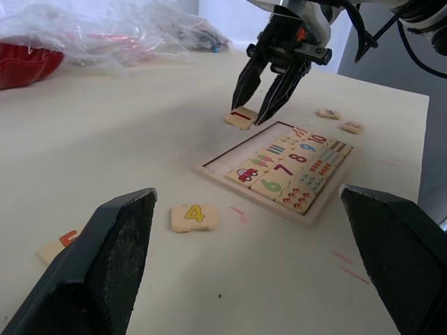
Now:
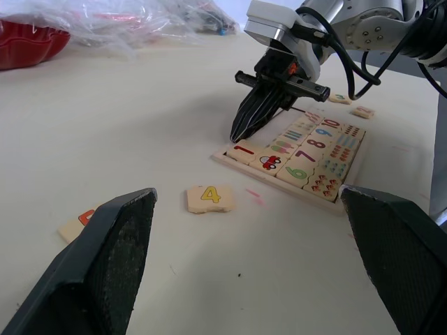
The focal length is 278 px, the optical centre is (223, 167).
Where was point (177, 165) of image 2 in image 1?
[159, 182]
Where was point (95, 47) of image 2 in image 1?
[89, 66]
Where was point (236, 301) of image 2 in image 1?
[206, 321]
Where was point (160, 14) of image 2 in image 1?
[153, 33]
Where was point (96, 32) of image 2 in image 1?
[89, 52]
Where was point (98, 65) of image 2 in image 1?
[90, 84]
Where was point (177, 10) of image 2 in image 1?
[170, 30]
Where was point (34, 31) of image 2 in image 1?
[30, 52]
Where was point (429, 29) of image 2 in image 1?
moved
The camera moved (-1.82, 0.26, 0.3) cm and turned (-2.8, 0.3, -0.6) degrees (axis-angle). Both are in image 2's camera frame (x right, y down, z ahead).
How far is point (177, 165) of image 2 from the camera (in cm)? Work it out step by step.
Match in image 1: (159, 182)
Lens distortion: small
Corrected for the turn = (159, 182) rotated by (2.8, -0.3, 0.6) degrees = (157, 168)
Shift in x = 157 - 177 = -20 px
Pixels from centre = 157 - 223 = -66 px
Depth = (focal length * move right - pixels from centre * move ahead) / shift = (278 * (-1.82) - (-66) * 0.3) / (-20) = (-505.96 - (-19.8)) / (-20) = -486.16 / (-20) = 24.3 cm
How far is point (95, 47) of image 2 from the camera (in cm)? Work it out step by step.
Match in image 1: (89, 66)
Lens distortion: small
Corrected for the turn = (89, 66) rotated by (2.8, -0.3, 0.6) degrees = (86, 49)
Shift in x = 86 - 95 = -9 px, too small to triangulate
Depth ~ 49.2 cm
